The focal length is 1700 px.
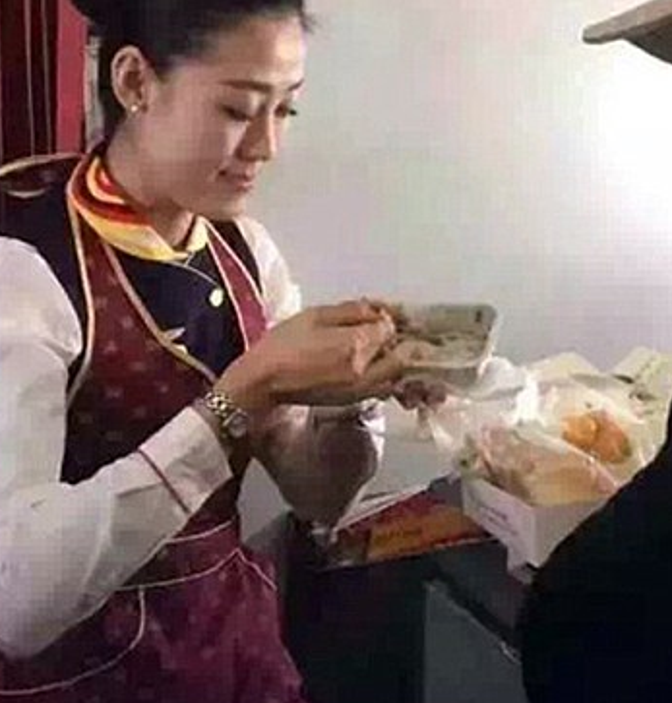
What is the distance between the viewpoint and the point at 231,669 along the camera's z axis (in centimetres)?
143

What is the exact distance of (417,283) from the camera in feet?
6.41

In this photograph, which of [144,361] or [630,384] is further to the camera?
[630,384]

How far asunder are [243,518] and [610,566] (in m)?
0.86

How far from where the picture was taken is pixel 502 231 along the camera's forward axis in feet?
6.51

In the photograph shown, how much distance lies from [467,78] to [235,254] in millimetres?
504

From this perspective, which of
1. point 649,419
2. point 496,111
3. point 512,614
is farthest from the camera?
point 496,111

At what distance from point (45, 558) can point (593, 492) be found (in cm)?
44

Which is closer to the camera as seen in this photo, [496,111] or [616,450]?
[616,450]

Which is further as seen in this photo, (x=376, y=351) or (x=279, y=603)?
(x=279, y=603)

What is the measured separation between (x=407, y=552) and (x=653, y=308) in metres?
0.56

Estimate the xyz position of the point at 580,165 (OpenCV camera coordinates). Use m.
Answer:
(0.29, -0.22, 2.01)

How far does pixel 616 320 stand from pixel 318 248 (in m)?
0.43

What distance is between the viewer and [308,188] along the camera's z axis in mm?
1867

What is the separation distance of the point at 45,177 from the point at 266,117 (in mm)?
189

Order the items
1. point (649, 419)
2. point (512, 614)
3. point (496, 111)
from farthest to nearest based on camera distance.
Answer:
point (496, 111) > point (649, 419) > point (512, 614)

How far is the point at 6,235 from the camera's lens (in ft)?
4.52

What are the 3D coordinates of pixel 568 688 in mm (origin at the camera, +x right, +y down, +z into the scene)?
(143, 208, 1033)

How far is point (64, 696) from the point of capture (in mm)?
1367

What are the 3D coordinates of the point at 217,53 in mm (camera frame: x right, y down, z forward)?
(-92, -233, 1350)

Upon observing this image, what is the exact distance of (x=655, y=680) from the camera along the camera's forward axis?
99 cm

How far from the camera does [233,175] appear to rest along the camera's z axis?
55.0 inches

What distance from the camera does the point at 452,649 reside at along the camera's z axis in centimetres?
132
